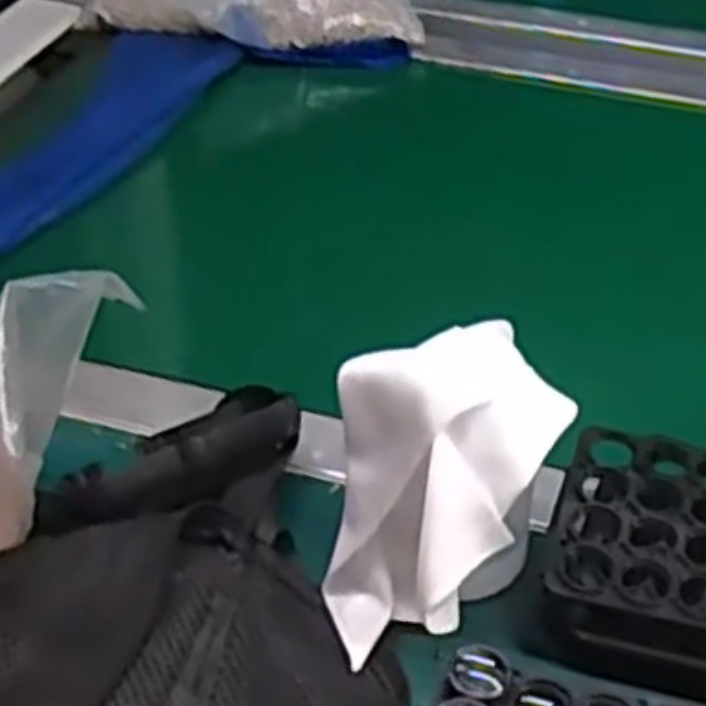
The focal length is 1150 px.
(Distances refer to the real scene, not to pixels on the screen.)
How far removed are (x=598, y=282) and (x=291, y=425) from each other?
419mm

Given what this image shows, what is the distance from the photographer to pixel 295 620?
0.484 meters

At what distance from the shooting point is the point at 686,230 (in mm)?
852

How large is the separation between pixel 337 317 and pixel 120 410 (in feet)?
1.179

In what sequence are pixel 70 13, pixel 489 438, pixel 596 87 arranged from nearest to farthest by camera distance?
1. pixel 489 438
2. pixel 596 87
3. pixel 70 13

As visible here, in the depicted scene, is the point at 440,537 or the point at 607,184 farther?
the point at 607,184

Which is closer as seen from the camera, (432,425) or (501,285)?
(432,425)

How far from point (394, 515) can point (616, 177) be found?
0.485 m

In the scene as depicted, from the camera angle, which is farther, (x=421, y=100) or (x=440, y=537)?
(x=421, y=100)

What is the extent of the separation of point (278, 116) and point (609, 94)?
0.261 m

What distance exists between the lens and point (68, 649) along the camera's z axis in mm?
479

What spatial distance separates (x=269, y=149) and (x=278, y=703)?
0.574m

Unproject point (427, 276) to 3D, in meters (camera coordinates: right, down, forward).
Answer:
(0.061, -0.062, 0.948)

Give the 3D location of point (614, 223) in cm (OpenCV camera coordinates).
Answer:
(20.1, -9.9, 87.9)

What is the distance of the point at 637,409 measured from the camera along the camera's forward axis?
0.887 m

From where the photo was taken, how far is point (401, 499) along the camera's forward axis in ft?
1.507

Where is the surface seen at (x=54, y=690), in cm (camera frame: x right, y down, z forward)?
(-11.8, 13.3, 45.7)

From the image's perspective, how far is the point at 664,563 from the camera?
46.8cm

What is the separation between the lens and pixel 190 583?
1.619 ft

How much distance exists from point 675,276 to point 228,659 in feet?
1.726

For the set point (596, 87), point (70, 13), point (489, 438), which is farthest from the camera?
point (70, 13)

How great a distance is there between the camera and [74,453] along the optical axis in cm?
57.1

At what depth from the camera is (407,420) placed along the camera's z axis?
455mm
